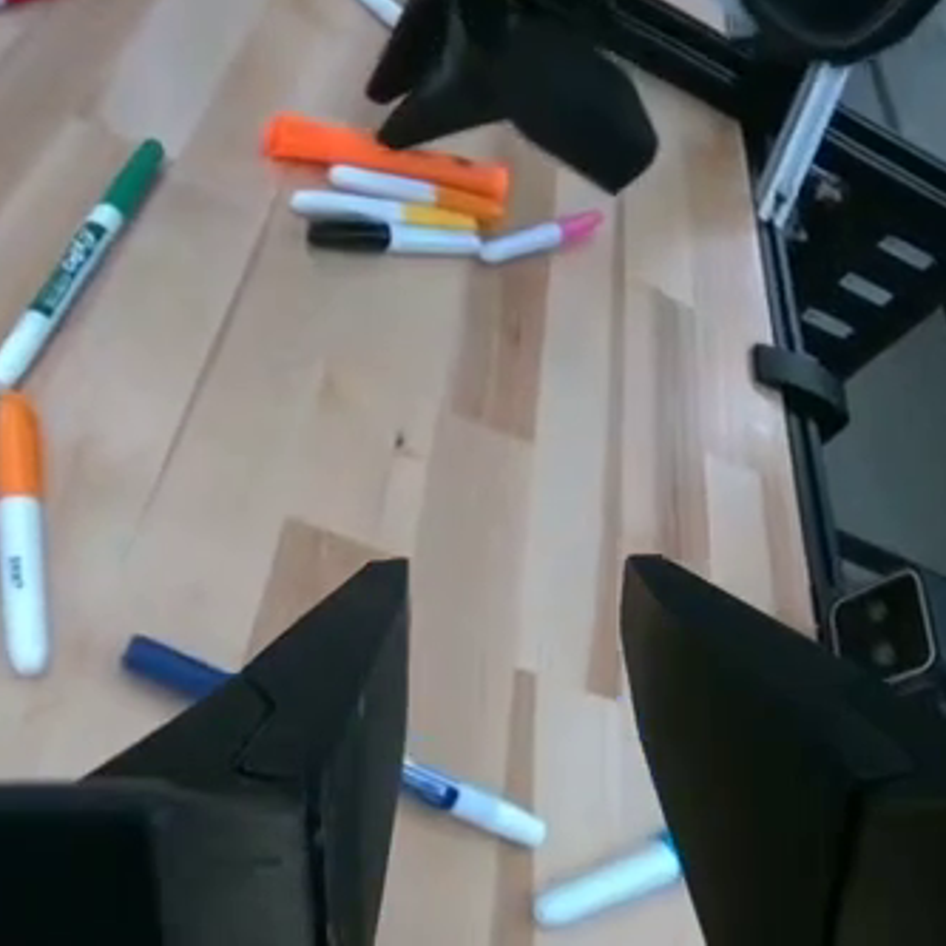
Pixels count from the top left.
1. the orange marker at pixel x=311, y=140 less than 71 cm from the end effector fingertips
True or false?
True.
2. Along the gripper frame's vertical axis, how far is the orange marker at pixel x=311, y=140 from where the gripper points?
Up by 4.2 cm.
